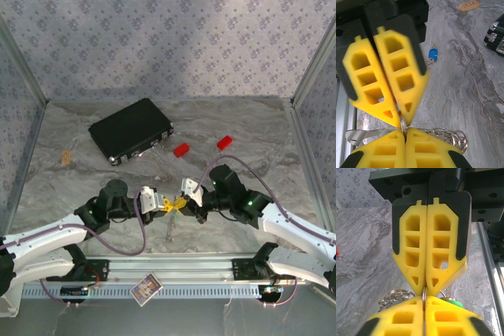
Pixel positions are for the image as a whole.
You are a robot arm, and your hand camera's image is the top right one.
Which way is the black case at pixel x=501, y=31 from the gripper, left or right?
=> Right.
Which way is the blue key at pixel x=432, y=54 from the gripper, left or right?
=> Right.
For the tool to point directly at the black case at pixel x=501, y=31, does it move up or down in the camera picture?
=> The gripper should go up.
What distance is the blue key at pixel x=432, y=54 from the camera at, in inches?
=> 14.2 inches or so.
